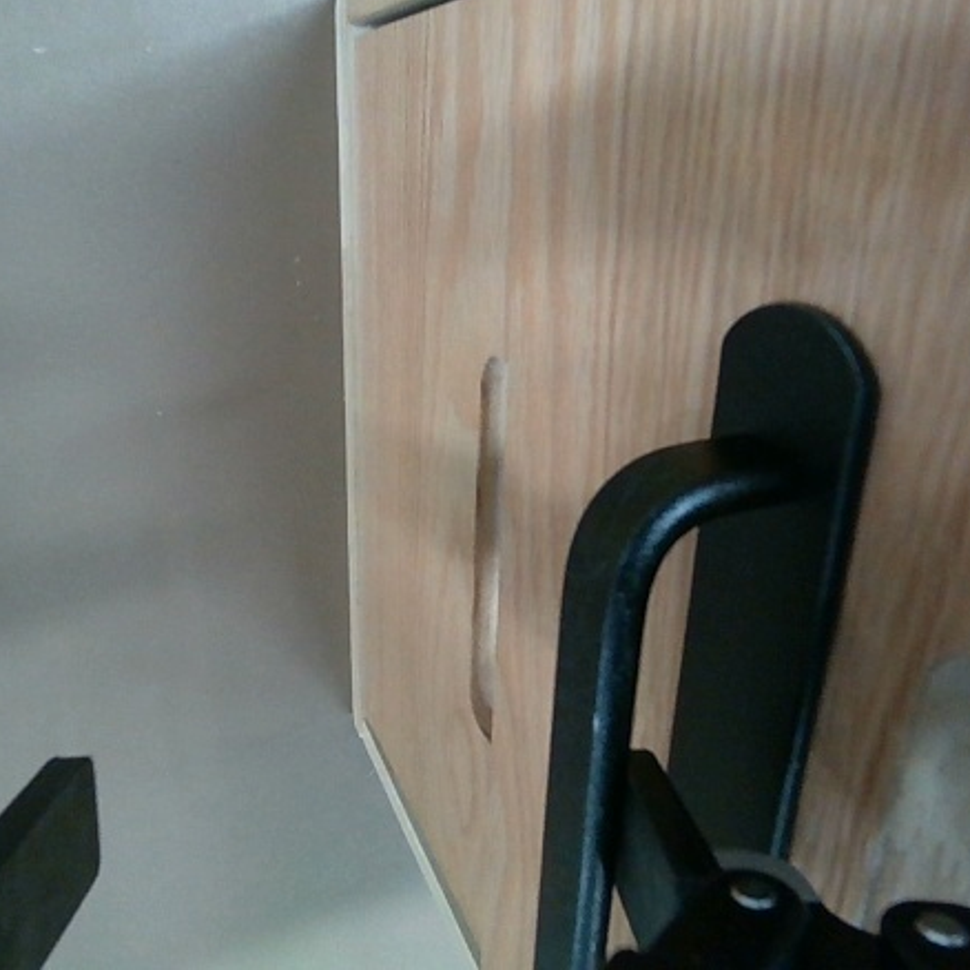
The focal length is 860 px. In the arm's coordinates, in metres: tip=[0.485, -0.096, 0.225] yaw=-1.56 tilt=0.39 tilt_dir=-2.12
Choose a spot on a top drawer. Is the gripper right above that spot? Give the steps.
Top drawer: at (933, 198)
Where the gripper would land: (199, 396)
Error right in the picture ≈ 0.065 m
Error up in the picture ≈ 0.098 m
Picture right, in the arm's axes = (cos(yaw), sin(yaw)) = (cos(-1.56), sin(-1.56)) = (0.011, -1.000)
Picture up, in the arm's axes = (-sin(yaw), cos(yaw)) = (1.000, 0.011)
Move = error right · picture right + error up · picture up = 0.065 · (0.011, -1.000) + 0.098 · (1.000, 0.011) = (0.099, -0.064) m
New position = tip + move = (0.485, -0.096) + (0.099, -0.064) = (0.584, -0.160) m
Length of the move = √(0.099² + (-0.064)²) = 0.118 m
Lined up (within 0.02 m)? 0.118 ≥ 0.02, so no
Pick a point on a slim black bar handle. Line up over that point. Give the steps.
Slim black bar handle: at (592, 661)
Where the gripper would land: (199, 396)
Error right in the picture ≈ 0.029 m
Error up in the picture ≈ 0.033 m (measured in the arm's xy plane; from this camera angle, the point appears below the landing spot)
Picture right, in the arm's axes = (cos(yaw), sin(yaw)) = (cos(-1.56), sin(-1.56)) = (0.011, -1.000)
Picture up, in the arm's axes = (-sin(yaw), cos(yaw)) = (1.000, 0.011)
Move = error right · picture right + error up · picture up = 0.029 · (0.011, -1.000) + 0.033 · (1.000, 0.011) = (0.033, -0.029) m
New position = tip + move = (0.485, -0.096) + (0.033, -0.029) = (0.518, -0.125) m
Length of the move = √(0.033² + (-0.029)²) = 0.044 m
Lined up before the move (within 0.02 m)? 0.044 ≥ 0.02, so no
